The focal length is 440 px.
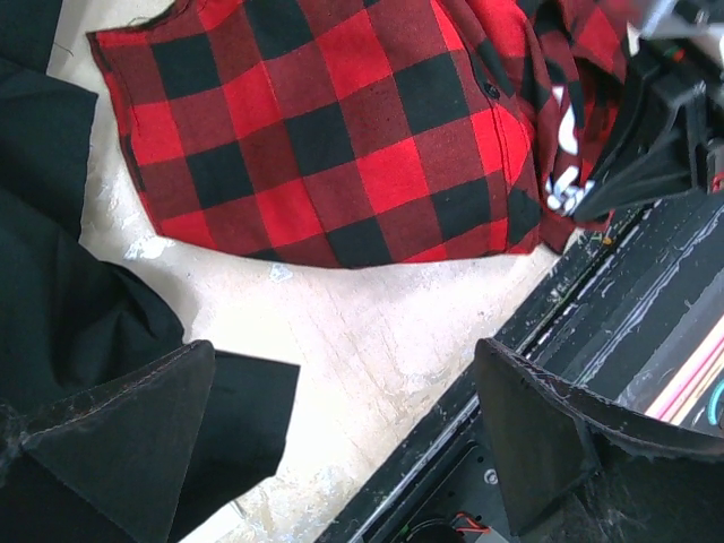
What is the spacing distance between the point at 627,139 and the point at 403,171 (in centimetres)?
15.5

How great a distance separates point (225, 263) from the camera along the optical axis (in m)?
0.328

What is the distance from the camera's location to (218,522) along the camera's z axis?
1.122ft

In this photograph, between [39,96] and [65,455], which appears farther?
[39,96]

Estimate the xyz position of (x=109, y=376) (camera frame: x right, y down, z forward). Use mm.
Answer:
(-152, 59, 257)

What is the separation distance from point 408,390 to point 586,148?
0.797 ft

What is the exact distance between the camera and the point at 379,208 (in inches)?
11.38

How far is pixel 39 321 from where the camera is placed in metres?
0.223

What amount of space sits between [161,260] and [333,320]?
0.136 metres

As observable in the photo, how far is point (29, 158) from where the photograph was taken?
0.258 metres

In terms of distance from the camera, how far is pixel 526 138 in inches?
11.44

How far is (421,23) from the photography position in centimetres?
26.6

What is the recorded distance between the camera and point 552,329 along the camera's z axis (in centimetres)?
41.5

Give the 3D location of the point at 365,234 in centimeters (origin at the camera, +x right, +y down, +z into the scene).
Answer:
(-0.1, -2.7, 29.7)

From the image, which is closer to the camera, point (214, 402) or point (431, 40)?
point (431, 40)

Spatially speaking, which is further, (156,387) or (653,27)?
(653,27)

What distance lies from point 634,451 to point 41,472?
9.0 centimetres

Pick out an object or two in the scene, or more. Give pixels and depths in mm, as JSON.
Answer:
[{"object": "black shirt", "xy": [68, 328], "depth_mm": 239}]
